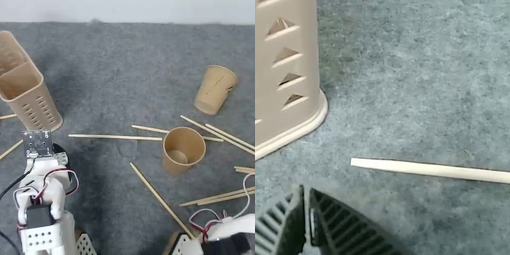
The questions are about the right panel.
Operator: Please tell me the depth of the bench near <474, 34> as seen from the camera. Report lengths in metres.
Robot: Estimated at 0.223 m.
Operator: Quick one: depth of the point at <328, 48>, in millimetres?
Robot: About 213 mm.
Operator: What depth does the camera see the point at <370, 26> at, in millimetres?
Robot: Looks like 221 mm.
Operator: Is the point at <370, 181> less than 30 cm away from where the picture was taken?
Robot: yes
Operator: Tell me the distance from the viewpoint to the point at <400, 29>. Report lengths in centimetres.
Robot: It's roughly 22.1 cm from the lens.
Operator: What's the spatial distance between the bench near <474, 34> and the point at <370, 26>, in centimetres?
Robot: Looks like 6.0 cm.
